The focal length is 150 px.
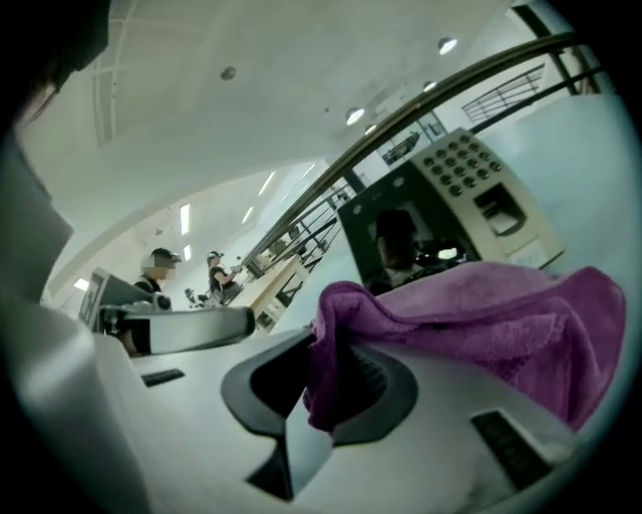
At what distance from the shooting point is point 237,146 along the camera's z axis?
200.2 cm

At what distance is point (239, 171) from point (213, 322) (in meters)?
2.694

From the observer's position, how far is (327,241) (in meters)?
3.127

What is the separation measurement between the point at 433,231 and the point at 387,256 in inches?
1.70

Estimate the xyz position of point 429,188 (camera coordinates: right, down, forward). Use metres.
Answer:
(0.088, -0.052, 0.103)

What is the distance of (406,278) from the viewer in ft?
0.375

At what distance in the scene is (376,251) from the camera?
0.430 feet

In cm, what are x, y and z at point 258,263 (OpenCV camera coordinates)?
(-71.4, 12.7, 162.3)

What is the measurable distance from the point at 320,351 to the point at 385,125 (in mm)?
751

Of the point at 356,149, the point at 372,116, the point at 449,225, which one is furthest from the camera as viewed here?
the point at 372,116

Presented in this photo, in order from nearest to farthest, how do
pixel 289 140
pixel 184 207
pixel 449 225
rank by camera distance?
pixel 449 225 → pixel 184 207 → pixel 289 140

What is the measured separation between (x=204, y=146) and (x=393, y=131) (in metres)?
2.494

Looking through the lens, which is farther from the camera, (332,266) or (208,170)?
(208,170)

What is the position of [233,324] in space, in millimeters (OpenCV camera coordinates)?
(-60, 49, 88)

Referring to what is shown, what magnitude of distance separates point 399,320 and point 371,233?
0.255 feet

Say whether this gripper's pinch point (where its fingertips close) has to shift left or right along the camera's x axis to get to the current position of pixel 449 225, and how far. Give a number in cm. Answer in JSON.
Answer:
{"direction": "right", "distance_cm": 10.6}

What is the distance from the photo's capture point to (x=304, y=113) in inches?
114.21

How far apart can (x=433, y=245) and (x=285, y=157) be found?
356.8 cm

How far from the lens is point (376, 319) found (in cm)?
10.1

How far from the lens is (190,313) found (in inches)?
3.04

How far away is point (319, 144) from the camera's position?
3.809 m

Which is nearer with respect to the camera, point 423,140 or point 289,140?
point 289,140

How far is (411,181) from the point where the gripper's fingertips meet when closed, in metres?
0.142

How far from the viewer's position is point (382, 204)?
12.9 centimetres

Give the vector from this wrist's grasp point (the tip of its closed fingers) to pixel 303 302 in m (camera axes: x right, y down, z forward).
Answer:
(-0.032, 0.053, 0.200)

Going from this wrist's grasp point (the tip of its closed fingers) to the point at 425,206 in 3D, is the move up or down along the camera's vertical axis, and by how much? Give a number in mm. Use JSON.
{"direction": "up", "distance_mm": 90}

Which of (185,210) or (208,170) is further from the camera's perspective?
(185,210)
